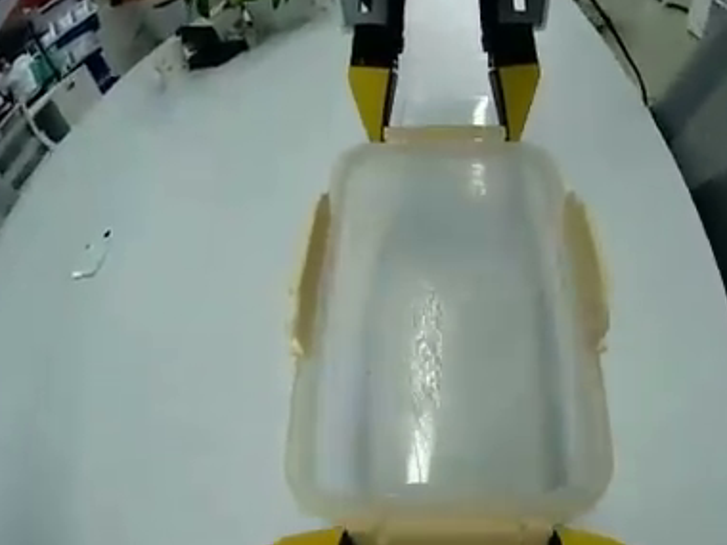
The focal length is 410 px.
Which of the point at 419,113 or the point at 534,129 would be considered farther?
the point at 419,113

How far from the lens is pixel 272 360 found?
0.25 m

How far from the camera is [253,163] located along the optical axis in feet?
1.28

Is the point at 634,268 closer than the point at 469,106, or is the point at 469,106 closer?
the point at 634,268

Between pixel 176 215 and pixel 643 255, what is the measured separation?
0.41 m

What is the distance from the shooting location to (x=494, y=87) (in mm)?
179

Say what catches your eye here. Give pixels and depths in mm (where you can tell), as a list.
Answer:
- white desk [113,389]: 274 mm
- clear rectangular plastic food container [442,331]
- side latches [303,264]

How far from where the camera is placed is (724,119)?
0.26 meters

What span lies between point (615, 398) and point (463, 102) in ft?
1.04

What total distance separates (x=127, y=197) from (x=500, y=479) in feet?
1.64

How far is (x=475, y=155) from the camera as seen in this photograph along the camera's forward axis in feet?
0.63

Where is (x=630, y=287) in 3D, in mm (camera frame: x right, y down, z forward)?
(169, 4, 219)

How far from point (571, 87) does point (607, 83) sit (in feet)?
0.18

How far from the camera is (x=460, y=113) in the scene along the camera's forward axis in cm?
36.8

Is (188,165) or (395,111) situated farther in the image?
(188,165)

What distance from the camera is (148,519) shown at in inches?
8.08

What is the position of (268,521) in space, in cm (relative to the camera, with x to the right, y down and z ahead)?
(-5.9, 13.2, 19.0)

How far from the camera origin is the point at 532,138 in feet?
1.07
